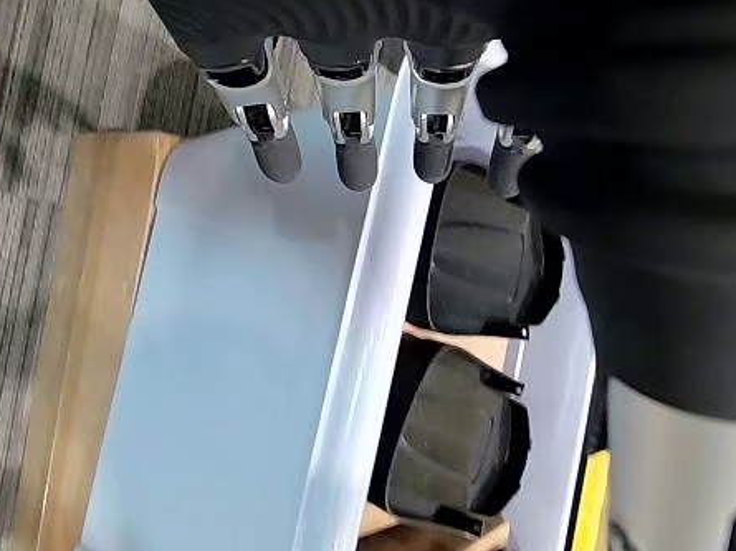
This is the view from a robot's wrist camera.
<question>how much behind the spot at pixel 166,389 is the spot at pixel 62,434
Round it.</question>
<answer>10 cm</answer>
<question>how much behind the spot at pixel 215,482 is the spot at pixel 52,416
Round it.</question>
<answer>17 cm</answer>
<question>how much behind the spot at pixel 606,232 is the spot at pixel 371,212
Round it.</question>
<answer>17 cm</answer>
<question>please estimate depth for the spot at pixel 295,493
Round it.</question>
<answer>23 cm</answer>
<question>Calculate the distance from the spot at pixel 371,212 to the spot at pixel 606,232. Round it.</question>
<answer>17 cm</answer>
